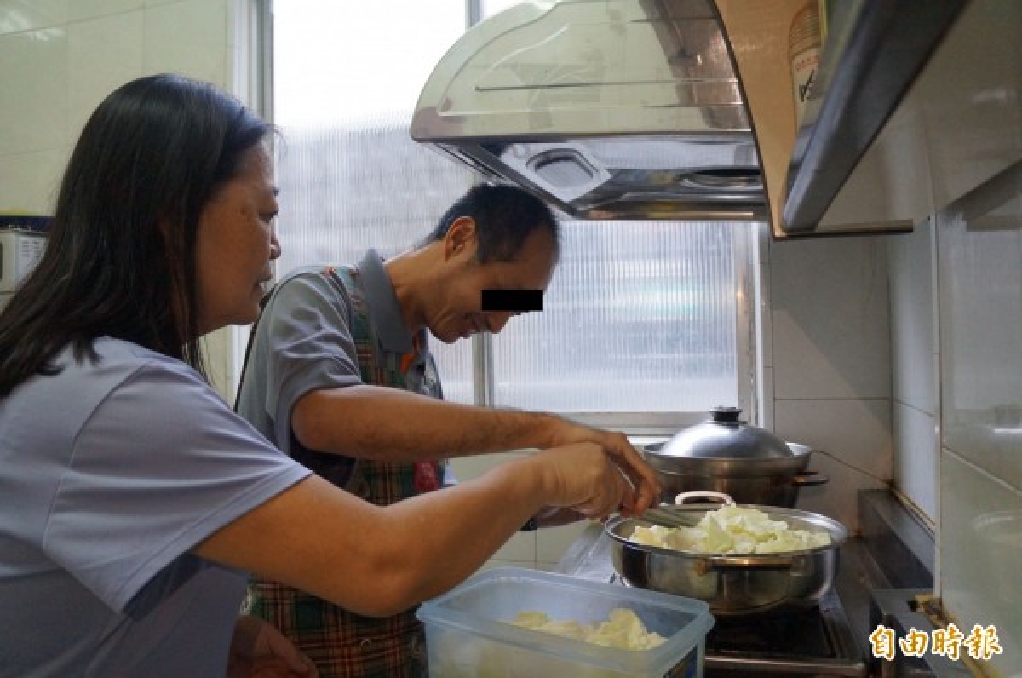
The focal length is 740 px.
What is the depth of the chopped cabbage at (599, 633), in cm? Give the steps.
Edges: (515, 617), (665, 640)
True span ≈ 14.0 cm
Span in the image = √((665 - 515)² + (640 - 617)²) = 152 px
Depth = focal length · true span / span in the image = 740 · 14.0 / 152 = 68.2 cm
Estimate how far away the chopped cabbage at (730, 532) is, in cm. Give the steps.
Edges: (632, 531), (828, 531)
True span ≈ 23.7 cm
Span in the image = 828 - 632 = 196 px
Depth = focal length · true span / span in the image = 740 · 23.7 / 196 = 89.5 cm
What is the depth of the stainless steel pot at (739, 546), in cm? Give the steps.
Edges: (605, 526), (835, 575)
True span ≈ 25.2 cm
Span in the image = √((835 - 605)² + (575 - 526)²) = 235 px
Depth = focal length · true span / span in the image = 740 · 25.2 / 235 = 79.4 cm
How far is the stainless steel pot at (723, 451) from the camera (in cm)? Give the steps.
Edges: (652, 467), (827, 478)
True span ≈ 28.7 cm
Span in the image = √((827 - 652)² + (478 - 467)²) = 175 px
Depth = focal length · true span / span in the image = 740 · 28.7 / 175 = 121.4 cm
